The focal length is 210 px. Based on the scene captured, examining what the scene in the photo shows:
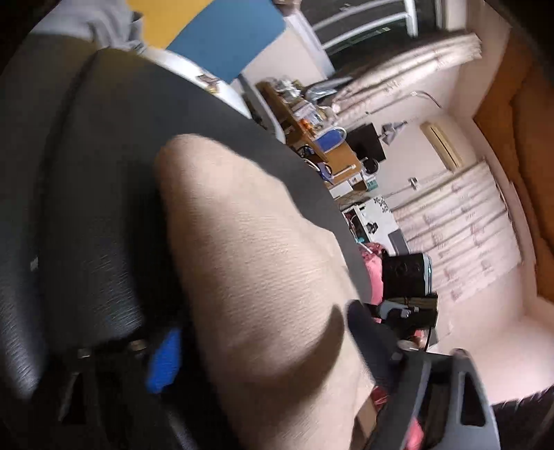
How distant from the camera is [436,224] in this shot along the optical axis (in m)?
2.30

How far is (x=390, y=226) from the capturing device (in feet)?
8.31

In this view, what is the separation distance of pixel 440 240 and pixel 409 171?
1066 millimetres

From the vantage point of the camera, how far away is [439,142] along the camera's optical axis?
6.867ft

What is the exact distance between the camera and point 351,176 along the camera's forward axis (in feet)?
6.62

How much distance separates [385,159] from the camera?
2.40 meters

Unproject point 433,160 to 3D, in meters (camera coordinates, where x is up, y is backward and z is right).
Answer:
(1.145, -2.242, 2.289)

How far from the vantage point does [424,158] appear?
230.6cm

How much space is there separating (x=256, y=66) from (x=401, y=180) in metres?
2.48

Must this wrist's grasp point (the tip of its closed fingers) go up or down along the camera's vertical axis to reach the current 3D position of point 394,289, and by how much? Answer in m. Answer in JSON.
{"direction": "down", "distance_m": 0.034}

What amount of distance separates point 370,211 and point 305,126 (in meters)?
1.80

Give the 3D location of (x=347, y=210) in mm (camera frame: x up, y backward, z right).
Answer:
(395, -2693, 987)

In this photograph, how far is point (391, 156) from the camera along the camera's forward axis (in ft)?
8.26

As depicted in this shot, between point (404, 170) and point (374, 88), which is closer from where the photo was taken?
point (374, 88)

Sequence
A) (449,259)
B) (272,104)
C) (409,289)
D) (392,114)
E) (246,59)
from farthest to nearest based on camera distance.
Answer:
(449,259), (392,114), (272,104), (246,59), (409,289)

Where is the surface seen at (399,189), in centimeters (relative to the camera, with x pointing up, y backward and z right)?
(72.1, -256.7, 177.4)

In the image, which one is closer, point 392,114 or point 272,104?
point 272,104

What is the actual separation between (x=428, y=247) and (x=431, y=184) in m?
0.89

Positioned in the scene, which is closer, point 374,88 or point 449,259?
point 374,88

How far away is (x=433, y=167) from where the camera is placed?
7.415ft

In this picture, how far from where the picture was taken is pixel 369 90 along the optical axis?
1.18m

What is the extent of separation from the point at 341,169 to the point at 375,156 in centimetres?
79.7

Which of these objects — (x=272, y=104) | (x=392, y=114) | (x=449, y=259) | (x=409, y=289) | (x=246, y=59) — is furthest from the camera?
(x=449, y=259)

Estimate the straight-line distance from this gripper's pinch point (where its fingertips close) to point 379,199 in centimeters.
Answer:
293.8

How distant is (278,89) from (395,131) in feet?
3.55

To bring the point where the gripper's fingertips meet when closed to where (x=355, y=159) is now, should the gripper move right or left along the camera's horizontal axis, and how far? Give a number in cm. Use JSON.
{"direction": "right", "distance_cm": 84.7}

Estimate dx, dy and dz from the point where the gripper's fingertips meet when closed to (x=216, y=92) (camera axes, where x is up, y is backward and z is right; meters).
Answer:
(0.571, -0.485, -0.202)
